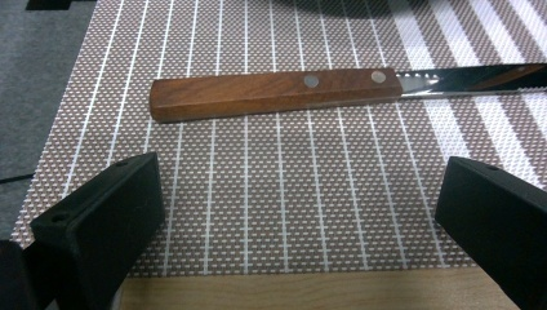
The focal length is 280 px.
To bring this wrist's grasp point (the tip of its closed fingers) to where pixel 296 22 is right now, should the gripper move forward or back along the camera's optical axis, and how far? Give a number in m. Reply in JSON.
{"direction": "forward", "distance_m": 0.028}

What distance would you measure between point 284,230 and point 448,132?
78 millimetres

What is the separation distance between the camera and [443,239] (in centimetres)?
9.5

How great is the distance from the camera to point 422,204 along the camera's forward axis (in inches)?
3.93

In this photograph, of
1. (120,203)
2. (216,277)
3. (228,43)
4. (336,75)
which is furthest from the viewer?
(228,43)

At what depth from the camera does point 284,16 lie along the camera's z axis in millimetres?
143

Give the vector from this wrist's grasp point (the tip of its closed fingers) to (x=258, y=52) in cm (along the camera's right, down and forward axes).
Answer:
(-1.7, -5.6, 1.8)

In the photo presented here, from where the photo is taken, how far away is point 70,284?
5.4 centimetres

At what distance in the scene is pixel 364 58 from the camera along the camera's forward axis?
13.1 cm

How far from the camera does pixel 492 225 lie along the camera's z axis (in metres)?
0.07

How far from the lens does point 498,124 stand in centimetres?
11.6

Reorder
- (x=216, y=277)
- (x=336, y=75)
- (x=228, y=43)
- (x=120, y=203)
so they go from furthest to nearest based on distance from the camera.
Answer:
(x=228, y=43), (x=336, y=75), (x=216, y=277), (x=120, y=203)

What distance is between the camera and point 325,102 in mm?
112

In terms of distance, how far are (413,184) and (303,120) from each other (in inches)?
1.89

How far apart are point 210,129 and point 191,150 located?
1.1 centimetres

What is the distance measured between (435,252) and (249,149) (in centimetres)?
7.4

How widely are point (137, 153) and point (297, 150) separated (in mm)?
61

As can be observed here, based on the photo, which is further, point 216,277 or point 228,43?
point 228,43

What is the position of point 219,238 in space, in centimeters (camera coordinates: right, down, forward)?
(-1.8, 2.8, 9.3)

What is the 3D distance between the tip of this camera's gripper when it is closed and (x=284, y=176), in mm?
11

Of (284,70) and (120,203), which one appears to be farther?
(284,70)

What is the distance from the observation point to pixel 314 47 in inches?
5.26

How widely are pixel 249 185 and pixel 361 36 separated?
9.4 cm

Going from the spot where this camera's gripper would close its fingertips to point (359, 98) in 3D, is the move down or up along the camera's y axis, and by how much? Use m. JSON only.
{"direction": "up", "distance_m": 0.030}

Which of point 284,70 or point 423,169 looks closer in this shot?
point 423,169

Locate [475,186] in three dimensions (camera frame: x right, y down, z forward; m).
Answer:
(0.052, 0.008, 0.072)

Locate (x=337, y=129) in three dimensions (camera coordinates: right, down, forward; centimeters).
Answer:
(2.6, -1.0, 11.3)
